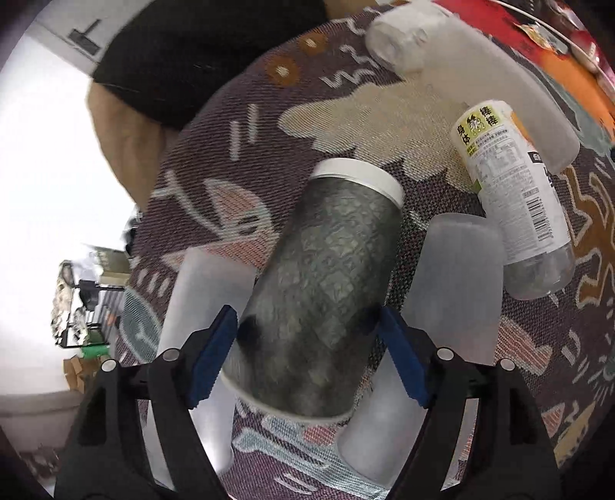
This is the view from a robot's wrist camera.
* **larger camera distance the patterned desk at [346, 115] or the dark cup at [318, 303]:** patterned desk
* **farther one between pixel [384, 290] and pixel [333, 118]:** pixel [333, 118]
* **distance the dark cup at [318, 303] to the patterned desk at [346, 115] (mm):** 174
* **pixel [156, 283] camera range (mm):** 188
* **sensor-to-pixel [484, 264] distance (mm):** 102
